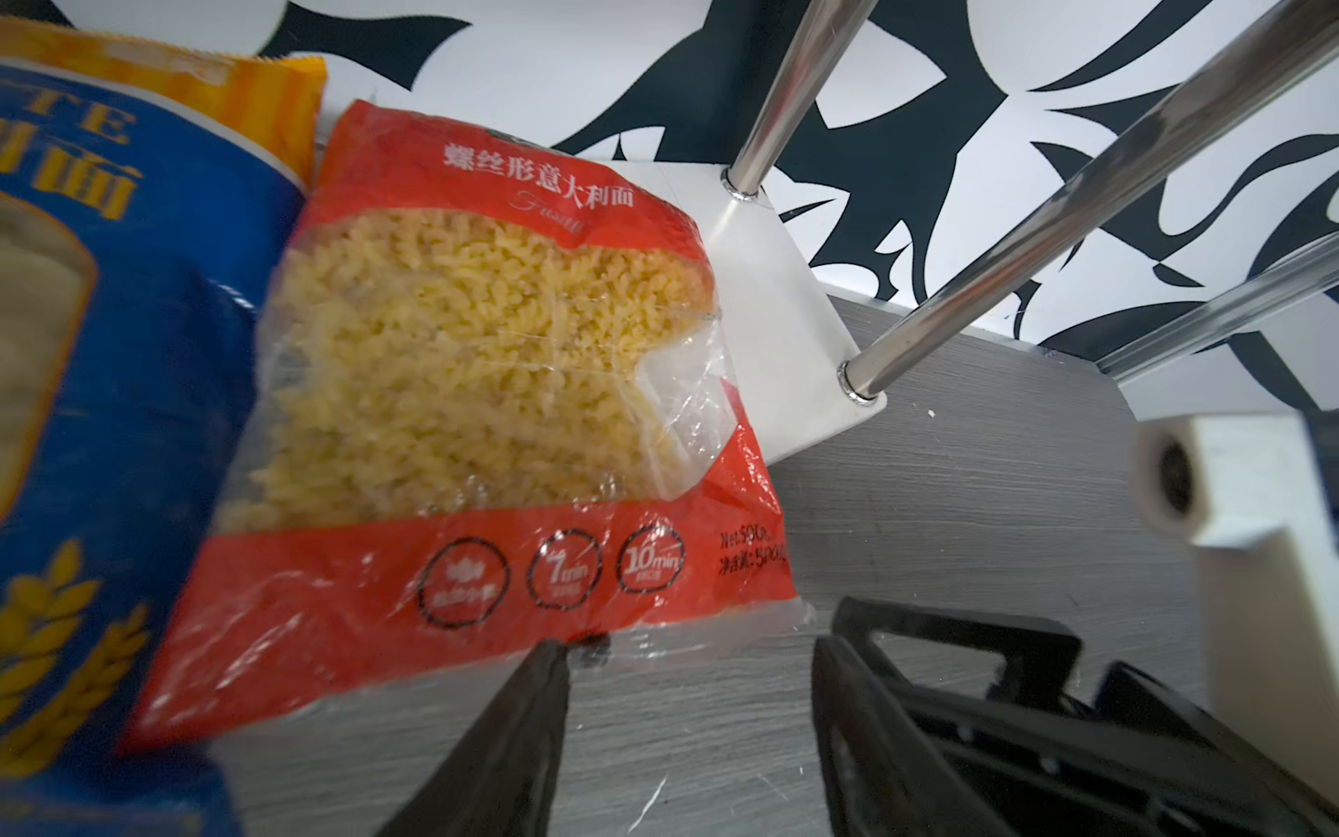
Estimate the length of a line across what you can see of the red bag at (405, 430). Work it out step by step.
Real size ≈ 17.1 cm
Opposite edges: (336, 130), (460, 663)
Apparent size = √((460 − 336)² + (663 − 130)²) = 547 px
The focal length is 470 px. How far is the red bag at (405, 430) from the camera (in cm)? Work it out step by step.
Depth = focal length × real size / apparent size = 470 × 17.1 / 547 = 14.7 cm
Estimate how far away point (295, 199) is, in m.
0.167
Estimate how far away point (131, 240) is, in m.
0.124
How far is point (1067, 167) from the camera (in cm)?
40.7
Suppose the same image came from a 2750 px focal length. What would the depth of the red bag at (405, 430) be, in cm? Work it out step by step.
Depth = focal length × real size / apparent size = 2750 × 17.1 / 547 = 86.0 cm
